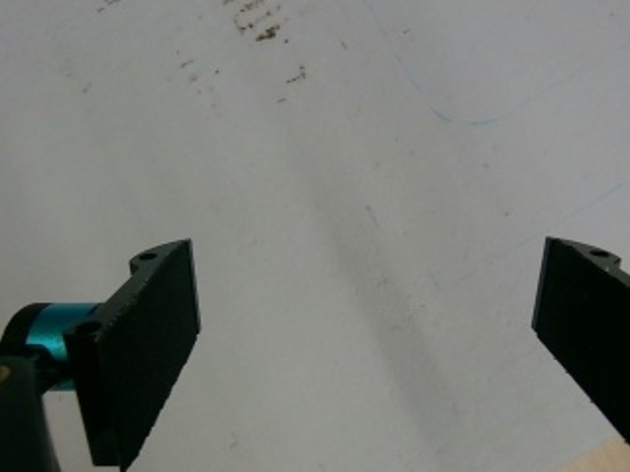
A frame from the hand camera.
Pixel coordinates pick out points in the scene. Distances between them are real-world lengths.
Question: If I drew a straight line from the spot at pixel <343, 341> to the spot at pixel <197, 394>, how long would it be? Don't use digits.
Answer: Ninety-two millimetres

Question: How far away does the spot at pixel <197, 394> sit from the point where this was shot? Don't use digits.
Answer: Two hundred fifty-four millimetres

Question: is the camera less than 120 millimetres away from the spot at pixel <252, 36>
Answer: No

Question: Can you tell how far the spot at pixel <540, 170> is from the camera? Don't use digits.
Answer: Two hundred fifty-four millimetres

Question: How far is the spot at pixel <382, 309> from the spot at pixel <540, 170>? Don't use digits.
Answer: One hundred twenty-six millimetres

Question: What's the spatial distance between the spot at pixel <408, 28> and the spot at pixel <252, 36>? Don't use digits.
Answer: Ninety-six millimetres

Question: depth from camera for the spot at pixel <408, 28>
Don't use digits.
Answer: Two hundred sixty-two millimetres

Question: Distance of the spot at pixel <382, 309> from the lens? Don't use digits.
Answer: Two hundred fifty-two millimetres

